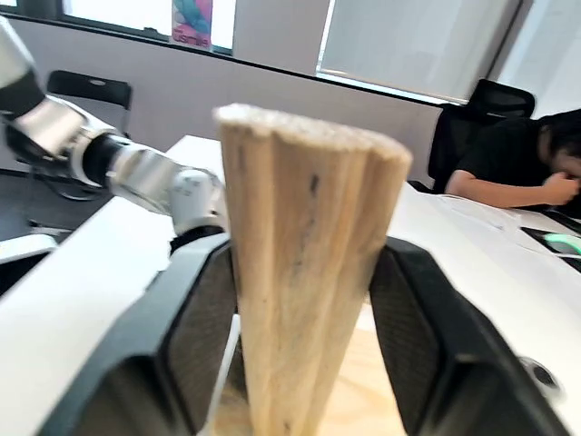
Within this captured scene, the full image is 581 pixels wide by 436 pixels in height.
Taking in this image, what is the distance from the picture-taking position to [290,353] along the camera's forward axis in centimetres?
9.6

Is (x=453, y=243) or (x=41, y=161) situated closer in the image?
(x=41, y=161)

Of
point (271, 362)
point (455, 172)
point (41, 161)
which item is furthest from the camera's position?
point (455, 172)

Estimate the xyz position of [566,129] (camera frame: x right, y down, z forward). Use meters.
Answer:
(0.841, -0.313, 0.835)

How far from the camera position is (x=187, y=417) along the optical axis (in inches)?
2.36

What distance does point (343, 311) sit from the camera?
8.8cm

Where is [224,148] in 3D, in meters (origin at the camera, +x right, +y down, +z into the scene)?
(-0.017, -0.020, 0.066)

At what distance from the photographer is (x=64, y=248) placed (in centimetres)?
32.0

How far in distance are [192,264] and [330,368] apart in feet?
0.219

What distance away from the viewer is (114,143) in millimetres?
275

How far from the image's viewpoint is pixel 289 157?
0.209ft

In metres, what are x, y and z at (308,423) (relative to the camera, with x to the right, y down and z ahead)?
(0.006, 0.082, 0.117)

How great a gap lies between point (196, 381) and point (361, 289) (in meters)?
0.051

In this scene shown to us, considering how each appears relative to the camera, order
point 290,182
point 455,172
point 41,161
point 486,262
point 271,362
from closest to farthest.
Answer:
point 290,182, point 271,362, point 41,161, point 486,262, point 455,172

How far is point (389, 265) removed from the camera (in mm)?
72

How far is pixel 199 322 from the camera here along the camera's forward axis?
6.2 cm

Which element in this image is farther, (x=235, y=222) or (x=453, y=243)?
(x=453, y=243)

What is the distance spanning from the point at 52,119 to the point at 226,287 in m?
0.300

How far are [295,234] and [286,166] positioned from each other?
0.018 meters

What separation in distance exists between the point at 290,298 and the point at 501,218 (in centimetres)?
77.1

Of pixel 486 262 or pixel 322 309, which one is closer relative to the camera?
pixel 322 309

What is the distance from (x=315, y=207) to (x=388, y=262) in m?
0.024

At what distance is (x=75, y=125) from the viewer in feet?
0.881
